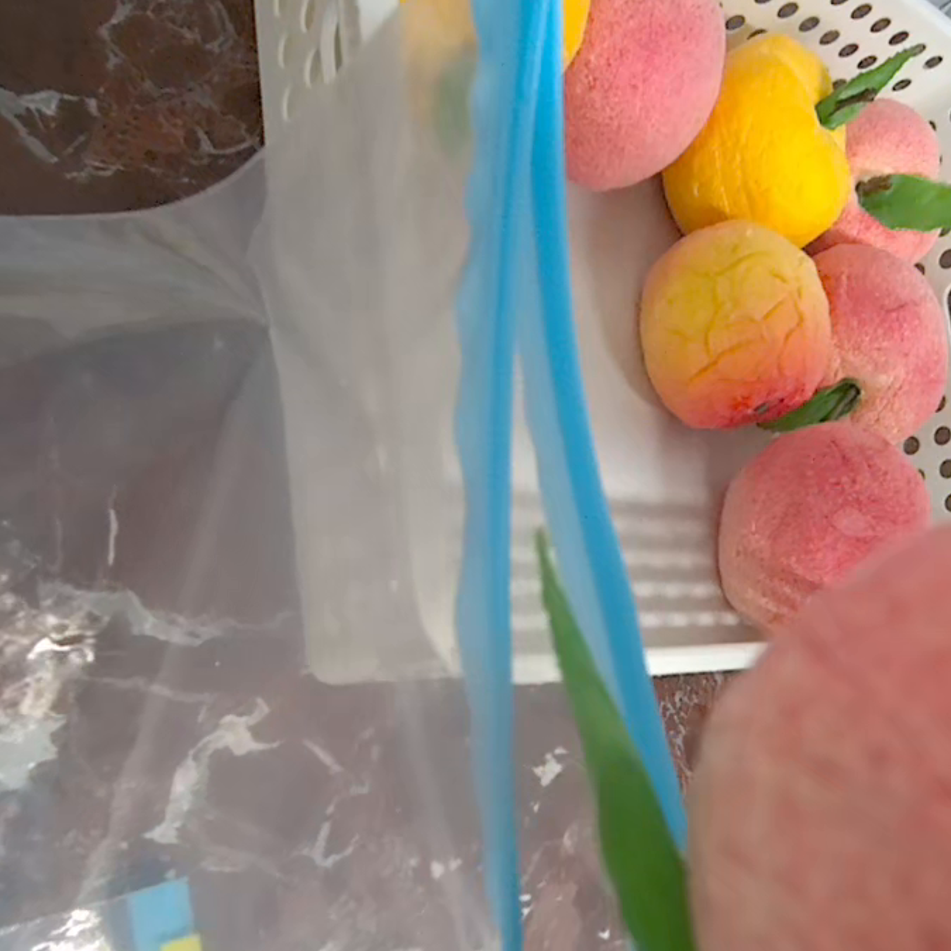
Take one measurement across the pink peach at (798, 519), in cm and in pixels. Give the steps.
Real size ≈ 7.6 cm
Opposite edges: (719, 575), (898, 450)
Size in pixels = √((898 - 719)² + (575 - 450)²) = 218 px
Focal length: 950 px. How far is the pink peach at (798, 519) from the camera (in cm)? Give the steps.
Distance from the camera = focal length · real size / size in pixels = 950 · 7.6 / 218 = 33.1 cm
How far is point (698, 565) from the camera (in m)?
0.376
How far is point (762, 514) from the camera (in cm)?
34.9
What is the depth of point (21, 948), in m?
0.207
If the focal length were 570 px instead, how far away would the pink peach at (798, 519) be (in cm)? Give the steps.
Distance from the camera = focal length · real size / size in pixels = 570 · 7.6 / 218 = 19.9 cm
